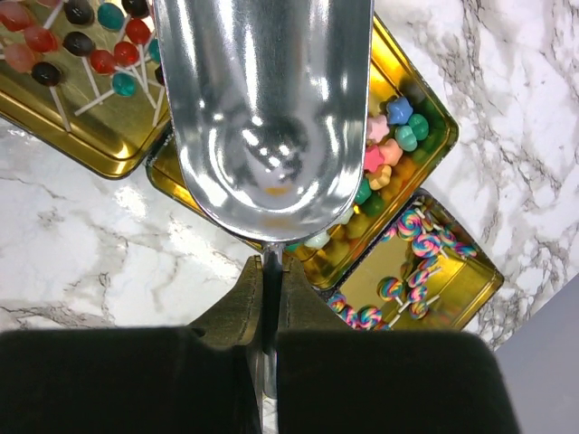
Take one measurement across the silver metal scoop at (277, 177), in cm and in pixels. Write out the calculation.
True size ≈ 5.6 cm
Edge pixels: (184, 177), (360, 177)
Apparent size = 360 - 184 = 176 px
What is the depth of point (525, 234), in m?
0.434
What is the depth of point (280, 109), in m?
0.109
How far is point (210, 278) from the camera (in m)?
0.311
